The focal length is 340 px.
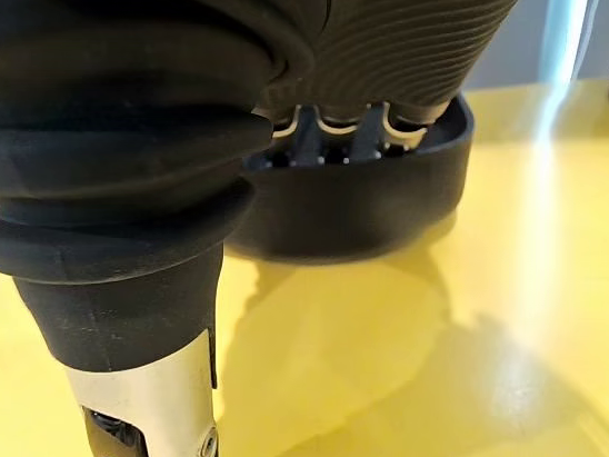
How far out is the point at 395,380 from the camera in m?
0.10

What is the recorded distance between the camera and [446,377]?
10.1 centimetres

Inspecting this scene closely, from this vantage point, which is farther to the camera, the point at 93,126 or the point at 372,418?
the point at 372,418

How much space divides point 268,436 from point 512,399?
0.223 ft

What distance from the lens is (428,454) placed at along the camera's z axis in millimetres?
85

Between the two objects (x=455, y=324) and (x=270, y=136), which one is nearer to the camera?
(x=270, y=136)

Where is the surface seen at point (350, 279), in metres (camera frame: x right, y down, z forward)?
(0.020, 0.022, 0.145)

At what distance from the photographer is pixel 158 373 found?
0.221 ft

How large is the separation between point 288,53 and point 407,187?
9.1 centimetres

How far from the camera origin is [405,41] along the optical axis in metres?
0.07

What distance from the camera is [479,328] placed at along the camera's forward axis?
0.12m

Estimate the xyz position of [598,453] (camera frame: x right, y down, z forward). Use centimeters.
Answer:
(7.0, 5.3, 8.1)

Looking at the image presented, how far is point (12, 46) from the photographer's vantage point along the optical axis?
37mm

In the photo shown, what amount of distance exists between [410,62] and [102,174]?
69mm

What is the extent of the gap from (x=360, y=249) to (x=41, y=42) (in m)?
0.13

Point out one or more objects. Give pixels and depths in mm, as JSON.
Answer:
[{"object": "plastic housing", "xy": [386, 198], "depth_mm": 142}]

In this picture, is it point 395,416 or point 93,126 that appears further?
point 395,416

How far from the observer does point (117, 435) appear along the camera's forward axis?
2.69 inches
